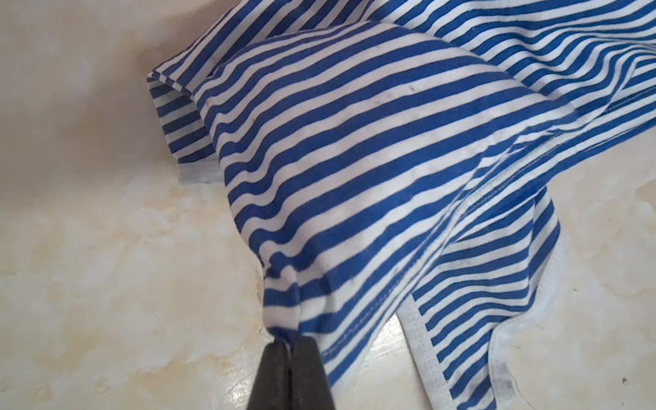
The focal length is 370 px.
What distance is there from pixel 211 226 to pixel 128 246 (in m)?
0.04

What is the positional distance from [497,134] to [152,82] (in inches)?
6.46

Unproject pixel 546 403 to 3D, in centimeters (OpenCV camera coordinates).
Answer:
(13.1, 11.1, 26.4)

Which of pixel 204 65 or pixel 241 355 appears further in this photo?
pixel 241 355

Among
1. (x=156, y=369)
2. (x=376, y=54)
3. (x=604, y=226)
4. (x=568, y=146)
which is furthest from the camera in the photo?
(x=604, y=226)

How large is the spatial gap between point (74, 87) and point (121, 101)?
0.95 inches

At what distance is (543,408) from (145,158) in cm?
27.6

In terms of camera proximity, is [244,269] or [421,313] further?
[421,313]

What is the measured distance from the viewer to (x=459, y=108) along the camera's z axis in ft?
0.50

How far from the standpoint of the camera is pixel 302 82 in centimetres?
14.7

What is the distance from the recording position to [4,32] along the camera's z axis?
0.16 meters

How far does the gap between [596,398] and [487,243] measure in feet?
0.43

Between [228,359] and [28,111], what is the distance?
0.16 metres

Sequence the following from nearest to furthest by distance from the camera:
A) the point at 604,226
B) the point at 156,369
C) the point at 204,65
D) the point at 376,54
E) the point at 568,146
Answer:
the point at 376,54 → the point at 204,65 → the point at 156,369 → the point at 568,146 → the point at 604,226

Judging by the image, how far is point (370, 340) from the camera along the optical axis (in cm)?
13.2

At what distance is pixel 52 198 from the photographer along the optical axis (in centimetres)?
17.9

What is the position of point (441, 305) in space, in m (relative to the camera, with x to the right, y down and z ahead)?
(0.064, 0.053, 0.236)

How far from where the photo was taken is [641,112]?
247 millimetres

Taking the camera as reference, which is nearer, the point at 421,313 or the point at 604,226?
the point at 421,313

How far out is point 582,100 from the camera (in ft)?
0.75

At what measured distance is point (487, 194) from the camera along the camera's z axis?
209 mm

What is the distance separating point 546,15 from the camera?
0.20 meters

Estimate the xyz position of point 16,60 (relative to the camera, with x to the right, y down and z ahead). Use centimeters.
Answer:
(-15.9, -6.8, 16.6)
